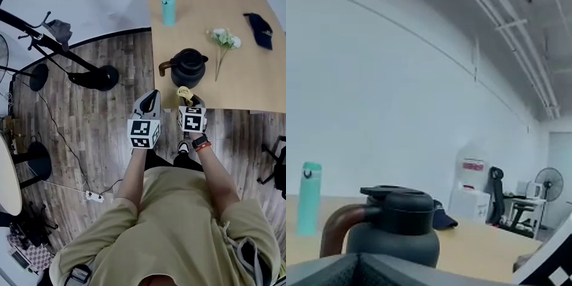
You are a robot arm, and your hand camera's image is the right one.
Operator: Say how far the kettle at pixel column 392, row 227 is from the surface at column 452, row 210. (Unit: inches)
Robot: about 77.2 in
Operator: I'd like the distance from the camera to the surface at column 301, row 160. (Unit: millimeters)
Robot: about 884 mm
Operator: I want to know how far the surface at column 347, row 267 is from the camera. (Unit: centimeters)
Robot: about 7.9 cm
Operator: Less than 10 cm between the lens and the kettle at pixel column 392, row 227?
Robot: no
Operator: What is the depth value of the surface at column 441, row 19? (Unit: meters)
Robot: about 2.050 m
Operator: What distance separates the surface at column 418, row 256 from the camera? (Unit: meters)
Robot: about 0.215 m
